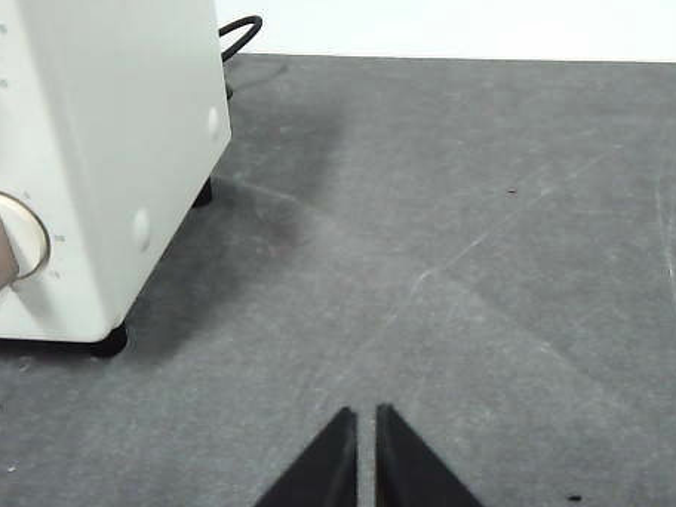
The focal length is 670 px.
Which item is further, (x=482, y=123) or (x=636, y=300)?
(x=482, y=123)

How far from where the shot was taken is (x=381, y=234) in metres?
0.394

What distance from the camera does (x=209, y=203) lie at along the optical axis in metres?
0.429

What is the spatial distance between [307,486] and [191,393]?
209 millimetres

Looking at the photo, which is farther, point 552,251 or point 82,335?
point 552,251

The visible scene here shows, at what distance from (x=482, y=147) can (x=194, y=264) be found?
23.9 cm

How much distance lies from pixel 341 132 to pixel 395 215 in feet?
0.440

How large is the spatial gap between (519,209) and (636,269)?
0.083 m

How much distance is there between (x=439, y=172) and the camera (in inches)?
18.18

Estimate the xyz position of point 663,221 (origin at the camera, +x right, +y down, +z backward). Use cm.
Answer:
(19.7, -1.9, -40.0)

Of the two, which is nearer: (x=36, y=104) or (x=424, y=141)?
(x=36, y=104)

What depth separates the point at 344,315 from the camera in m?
0.331

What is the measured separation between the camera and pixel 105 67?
0.843 feet

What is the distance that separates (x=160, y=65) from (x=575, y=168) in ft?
0.954

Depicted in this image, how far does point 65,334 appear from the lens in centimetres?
27.4

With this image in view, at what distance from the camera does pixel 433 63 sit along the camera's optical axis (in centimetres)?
66.5

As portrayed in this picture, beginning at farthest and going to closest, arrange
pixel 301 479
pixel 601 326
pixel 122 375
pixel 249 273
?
pixel 249 273 > pixel 601 326 > pixel 122 375 > pixel 301 479

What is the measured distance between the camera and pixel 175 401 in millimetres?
284

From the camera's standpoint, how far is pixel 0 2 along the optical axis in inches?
8.04

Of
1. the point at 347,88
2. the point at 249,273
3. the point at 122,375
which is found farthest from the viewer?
the point at 347,88

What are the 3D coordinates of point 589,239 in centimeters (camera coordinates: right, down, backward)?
(14.6, -0.8, -38.5)

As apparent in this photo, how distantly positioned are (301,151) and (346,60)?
0.726ft

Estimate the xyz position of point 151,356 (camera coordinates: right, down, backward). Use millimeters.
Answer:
(-85, 47, -308)
